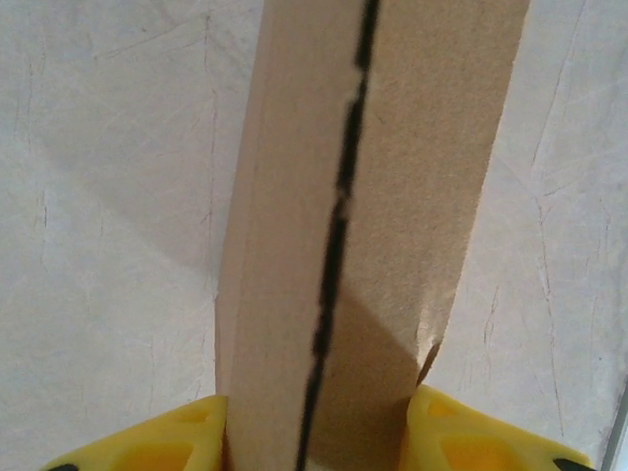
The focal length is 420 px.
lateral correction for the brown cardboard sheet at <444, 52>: Right by 20 mm
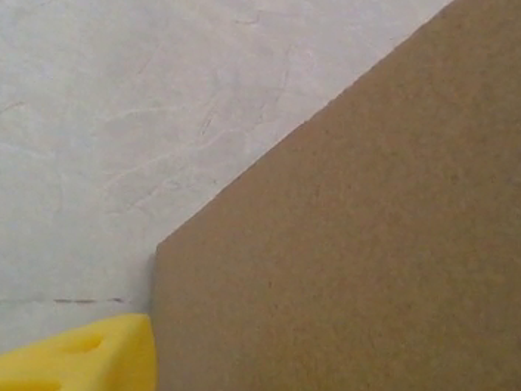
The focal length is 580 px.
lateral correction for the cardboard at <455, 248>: Right by 17 mm
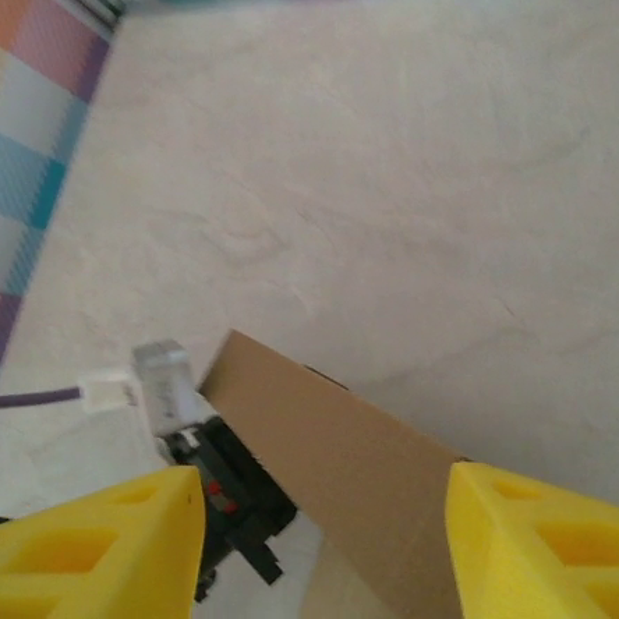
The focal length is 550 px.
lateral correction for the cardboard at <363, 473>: Right by 13 mm
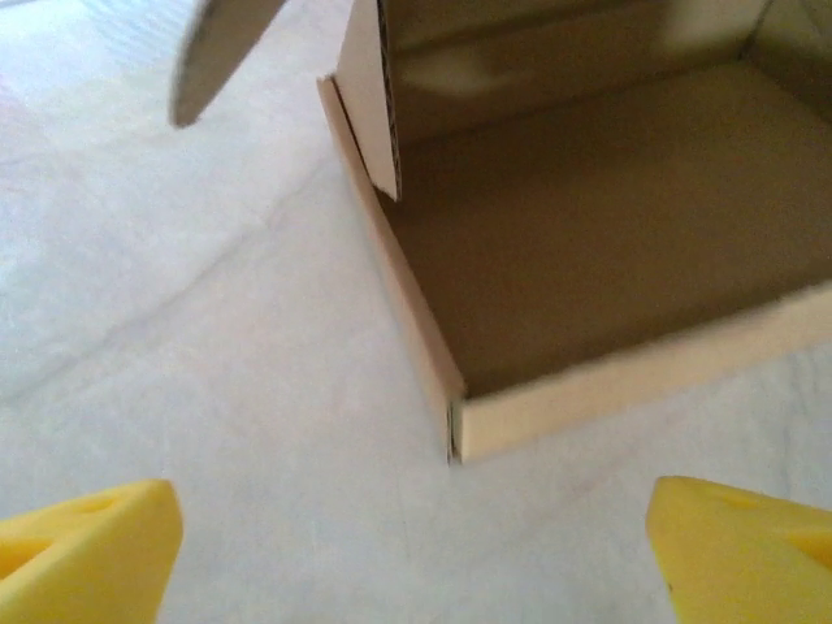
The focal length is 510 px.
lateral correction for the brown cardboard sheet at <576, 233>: Right by 61 mm
